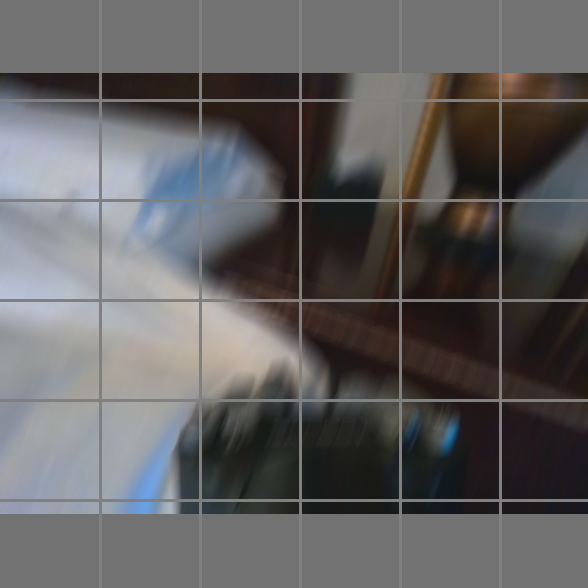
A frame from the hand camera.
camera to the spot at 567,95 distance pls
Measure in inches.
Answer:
15 inches or so.
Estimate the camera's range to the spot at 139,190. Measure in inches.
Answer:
Looks like 20 inches.
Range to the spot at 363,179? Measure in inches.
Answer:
Somewhere near 25 inches.
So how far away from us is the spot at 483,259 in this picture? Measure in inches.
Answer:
The camera is 21 inches from the spot at 483,259.
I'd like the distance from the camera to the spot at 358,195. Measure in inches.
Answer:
Looks like 26 inches.
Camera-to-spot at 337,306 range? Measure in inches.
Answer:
Roughly 17 inches.
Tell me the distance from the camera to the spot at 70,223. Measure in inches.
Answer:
I'd say 22 inches.
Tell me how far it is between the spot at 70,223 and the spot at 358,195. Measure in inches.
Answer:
The distance is about 19 inches.
